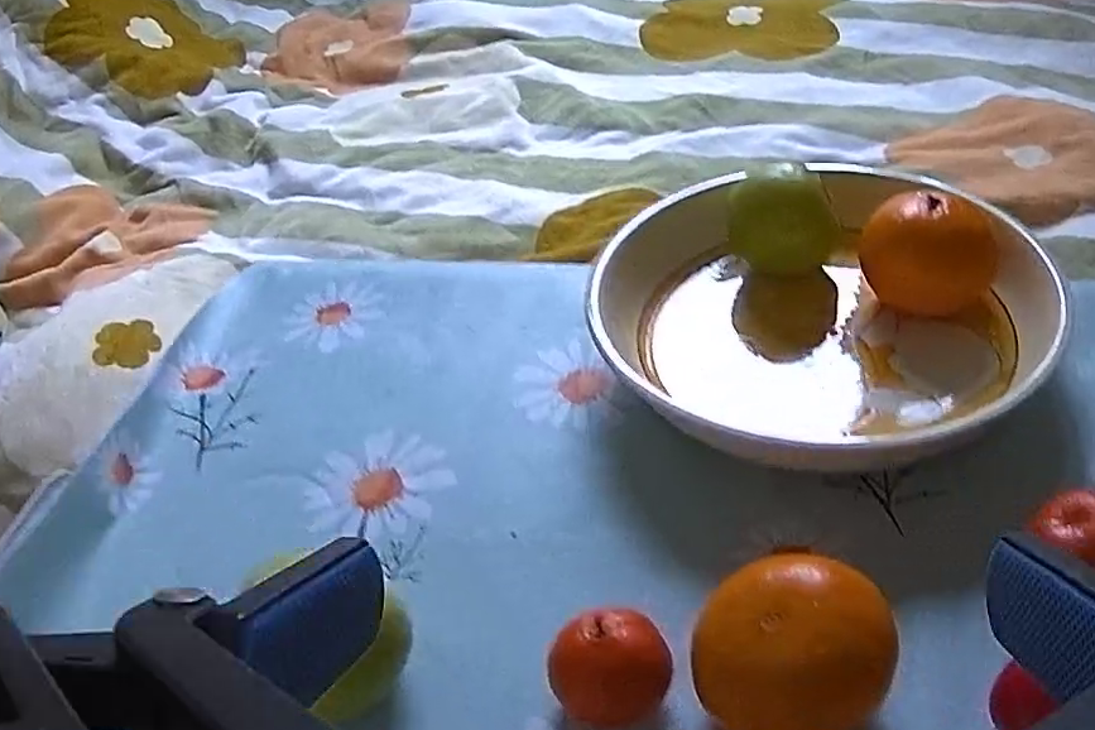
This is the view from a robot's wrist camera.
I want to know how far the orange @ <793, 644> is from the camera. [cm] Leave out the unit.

24

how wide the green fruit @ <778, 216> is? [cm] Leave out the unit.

5

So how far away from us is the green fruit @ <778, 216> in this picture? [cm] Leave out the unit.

41

